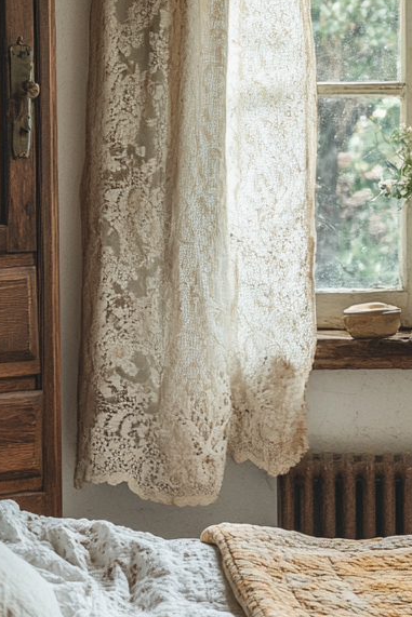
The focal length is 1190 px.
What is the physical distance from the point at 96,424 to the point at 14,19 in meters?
0.92

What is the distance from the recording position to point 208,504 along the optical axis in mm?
2826

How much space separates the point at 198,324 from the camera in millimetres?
2635

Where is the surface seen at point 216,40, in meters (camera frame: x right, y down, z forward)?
(0.02, -0.60, 2.62)

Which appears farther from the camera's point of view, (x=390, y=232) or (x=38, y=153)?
(x=390, y=232)

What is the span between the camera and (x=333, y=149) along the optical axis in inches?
115

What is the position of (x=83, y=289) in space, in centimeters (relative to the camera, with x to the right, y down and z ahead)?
(-28, -4, 271)

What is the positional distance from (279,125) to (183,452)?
2.51 feet

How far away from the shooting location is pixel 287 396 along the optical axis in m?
2.72

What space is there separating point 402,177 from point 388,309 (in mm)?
326

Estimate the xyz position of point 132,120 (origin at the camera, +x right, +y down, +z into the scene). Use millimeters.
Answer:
(-165, -423, 2649)

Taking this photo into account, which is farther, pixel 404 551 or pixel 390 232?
pixel 390 232

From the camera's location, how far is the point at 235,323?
8.98 feet

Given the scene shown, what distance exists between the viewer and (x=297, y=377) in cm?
271

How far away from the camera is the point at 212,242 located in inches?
104

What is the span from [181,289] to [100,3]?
2.19 feet

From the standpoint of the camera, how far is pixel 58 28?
108 inches

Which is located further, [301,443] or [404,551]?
[301,443]

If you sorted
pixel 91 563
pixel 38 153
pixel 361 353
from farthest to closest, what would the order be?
pixel 361 353, pixel 38 153, pixel 91 563

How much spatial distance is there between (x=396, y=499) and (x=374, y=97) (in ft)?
3.18

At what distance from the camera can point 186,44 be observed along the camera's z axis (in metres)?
2.61

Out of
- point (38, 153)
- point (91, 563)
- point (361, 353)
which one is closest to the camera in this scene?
point (91, 563)

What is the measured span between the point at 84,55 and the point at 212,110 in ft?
1.22
